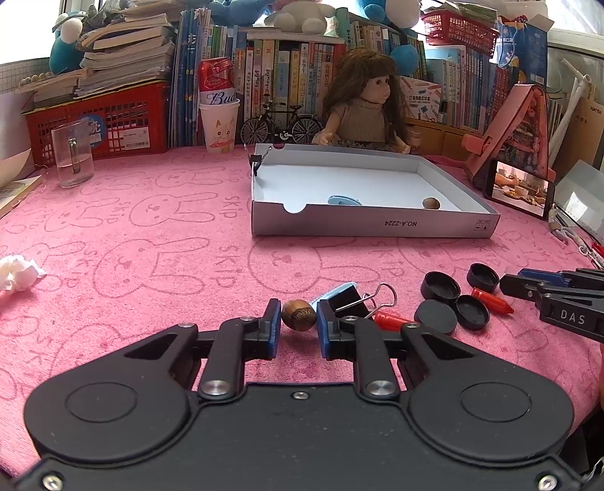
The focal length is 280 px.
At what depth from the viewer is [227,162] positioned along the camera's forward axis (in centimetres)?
45.9

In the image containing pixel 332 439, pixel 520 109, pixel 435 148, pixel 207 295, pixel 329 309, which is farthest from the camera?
pixel 435 148

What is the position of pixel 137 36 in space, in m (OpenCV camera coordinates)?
(-0.309, -0.384, 0.364)

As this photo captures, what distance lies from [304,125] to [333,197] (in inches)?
12.45

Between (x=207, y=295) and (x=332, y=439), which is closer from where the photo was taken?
(x=332, y=439)

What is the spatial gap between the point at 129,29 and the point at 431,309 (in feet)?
2.116

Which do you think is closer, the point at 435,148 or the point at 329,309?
the point at 329,309

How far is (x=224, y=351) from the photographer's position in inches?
3.02

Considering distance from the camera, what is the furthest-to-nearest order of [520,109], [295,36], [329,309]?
[295,36]
[520,109]
[329,309]

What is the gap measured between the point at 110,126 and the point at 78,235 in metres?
0.354

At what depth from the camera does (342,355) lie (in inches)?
3.91

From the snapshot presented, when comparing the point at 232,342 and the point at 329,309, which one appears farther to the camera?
the point at 329,309

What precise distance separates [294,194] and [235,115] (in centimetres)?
24.3

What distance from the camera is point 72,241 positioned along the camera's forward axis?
0.228m

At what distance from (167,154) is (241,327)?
510 millimetres

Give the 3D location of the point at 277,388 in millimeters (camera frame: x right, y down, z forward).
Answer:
(-5, 36, 60)

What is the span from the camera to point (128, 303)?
176mm

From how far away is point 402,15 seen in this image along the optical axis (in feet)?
1.616

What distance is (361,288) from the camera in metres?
0.216

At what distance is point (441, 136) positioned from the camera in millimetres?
595

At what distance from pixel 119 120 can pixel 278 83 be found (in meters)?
0.350

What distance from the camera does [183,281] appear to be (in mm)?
204

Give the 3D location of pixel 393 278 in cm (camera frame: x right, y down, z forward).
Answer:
(7.9, 3.4, 22.8)
